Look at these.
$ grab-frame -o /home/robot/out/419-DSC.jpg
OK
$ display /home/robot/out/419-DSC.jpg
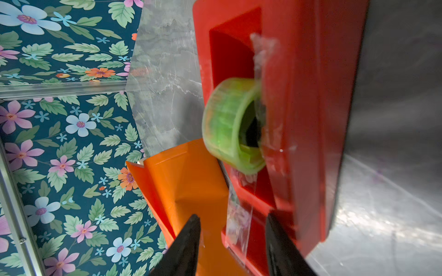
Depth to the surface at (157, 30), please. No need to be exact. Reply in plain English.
About 28 centimeters from the camera.
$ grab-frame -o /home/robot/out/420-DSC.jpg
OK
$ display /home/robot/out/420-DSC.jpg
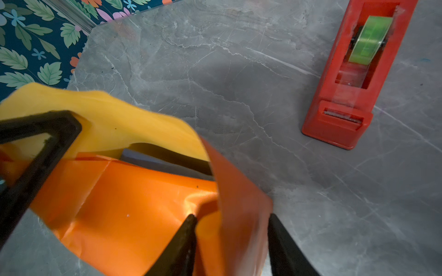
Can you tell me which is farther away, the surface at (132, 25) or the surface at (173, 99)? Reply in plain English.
My answer is the surface at (132, 25).
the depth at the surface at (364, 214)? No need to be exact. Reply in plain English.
17 centimeters from the camera.
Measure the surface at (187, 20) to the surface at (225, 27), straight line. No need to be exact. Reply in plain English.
Roughly 12 centimeters in a straight line.
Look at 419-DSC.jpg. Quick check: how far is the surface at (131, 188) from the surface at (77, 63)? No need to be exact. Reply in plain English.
I'd say 51 centimeters.
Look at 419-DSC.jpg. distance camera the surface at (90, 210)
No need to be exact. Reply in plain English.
The surface at (90, 210) sits about 63 centimeters away.
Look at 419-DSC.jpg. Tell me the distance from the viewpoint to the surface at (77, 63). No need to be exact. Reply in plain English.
The surface at (77, 63) sits about 49 centimeters away.
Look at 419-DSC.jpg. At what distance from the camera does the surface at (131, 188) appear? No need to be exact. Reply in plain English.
Roughly 72 centimeters from the viewpoint.
